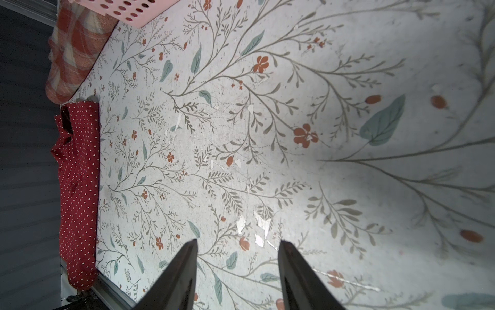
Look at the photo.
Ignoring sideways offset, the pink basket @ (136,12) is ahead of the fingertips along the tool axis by 9 inches.
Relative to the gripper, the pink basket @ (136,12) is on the left.
